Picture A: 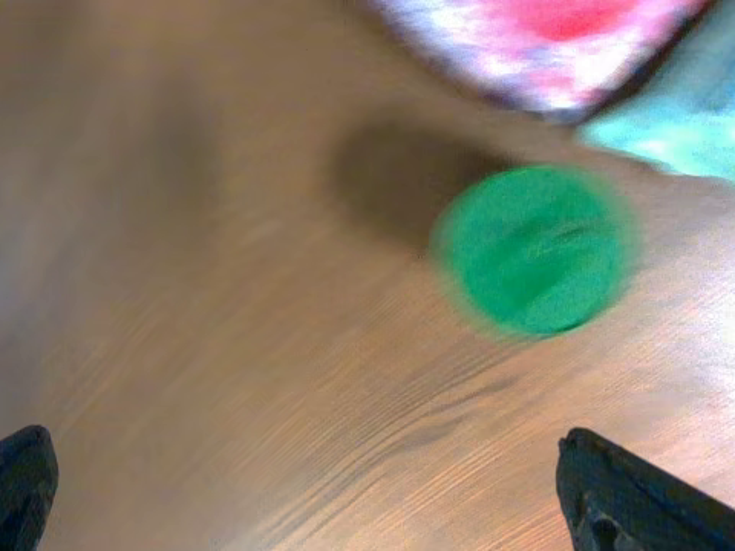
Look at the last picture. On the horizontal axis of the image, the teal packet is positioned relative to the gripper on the right.
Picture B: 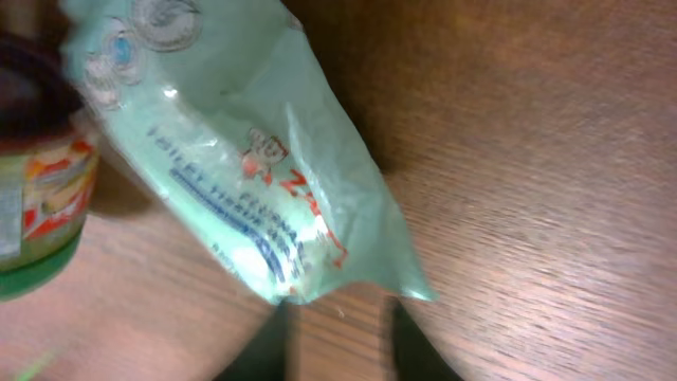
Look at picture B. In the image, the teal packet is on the left.
